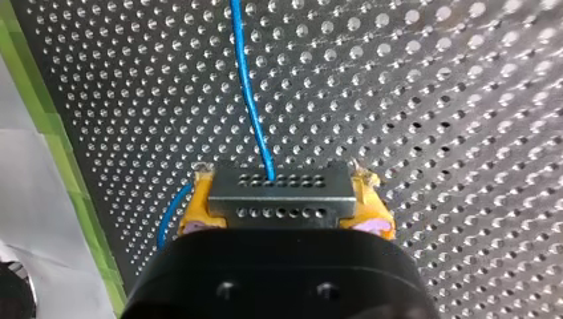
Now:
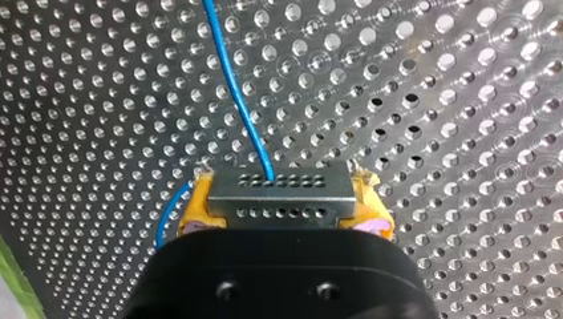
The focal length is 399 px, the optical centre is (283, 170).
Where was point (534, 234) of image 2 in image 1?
[536, 240]
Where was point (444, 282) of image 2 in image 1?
[460, 274]
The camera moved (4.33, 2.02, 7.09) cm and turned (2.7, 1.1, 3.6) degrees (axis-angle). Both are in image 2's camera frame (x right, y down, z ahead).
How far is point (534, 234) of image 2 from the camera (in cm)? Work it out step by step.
Same point in image 1: (536, 240)
Lens distortion: small
Corrected for the turn = (536, 240) rotated by (-2.7, -1.1, -3.6) degrees = (532, 243)
Parallax in y = 243 - 234 = 9 px, too small to triangulate
Estimated depth ≈ 27.1 cm
